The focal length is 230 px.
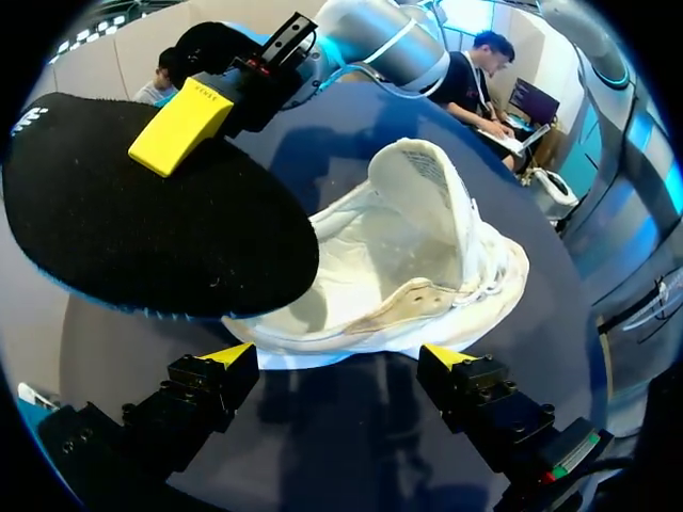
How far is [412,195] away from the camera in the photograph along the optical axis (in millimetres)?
116

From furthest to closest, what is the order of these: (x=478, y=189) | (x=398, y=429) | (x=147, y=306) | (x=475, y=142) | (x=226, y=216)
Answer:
(x=475, y=142), (x=478, y=189), (x=398, y=429), (x=226, y=216), (x=147, y=306)

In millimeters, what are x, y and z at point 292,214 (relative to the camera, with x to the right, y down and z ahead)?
(-19, -19, 90)

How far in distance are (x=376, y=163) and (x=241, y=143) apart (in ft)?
1.334

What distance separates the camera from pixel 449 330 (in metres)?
0.148

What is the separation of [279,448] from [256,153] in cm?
43.6

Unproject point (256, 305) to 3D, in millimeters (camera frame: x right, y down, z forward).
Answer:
(-24, 13, 63)

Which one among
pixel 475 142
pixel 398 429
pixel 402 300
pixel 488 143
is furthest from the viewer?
pixel 488 143

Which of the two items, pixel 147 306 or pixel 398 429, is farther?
pixel 398 429

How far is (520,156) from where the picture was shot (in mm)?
772

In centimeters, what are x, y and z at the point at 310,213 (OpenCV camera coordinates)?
(-3.7, -5.9, 27.6)

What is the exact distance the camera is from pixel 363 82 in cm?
67.3

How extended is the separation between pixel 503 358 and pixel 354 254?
7.55 inches

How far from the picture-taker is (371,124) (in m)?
0.427

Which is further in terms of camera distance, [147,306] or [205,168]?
[205,168]

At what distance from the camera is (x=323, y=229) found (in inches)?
6.08

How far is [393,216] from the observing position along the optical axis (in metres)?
0.148

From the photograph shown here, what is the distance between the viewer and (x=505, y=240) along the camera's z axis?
176 millimetres

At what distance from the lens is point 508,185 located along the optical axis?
331mm

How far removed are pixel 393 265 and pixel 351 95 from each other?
636 millimetres

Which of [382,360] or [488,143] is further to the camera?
[488,143]

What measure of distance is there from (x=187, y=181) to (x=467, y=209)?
10.2 cm

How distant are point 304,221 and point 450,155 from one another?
1.342 feet
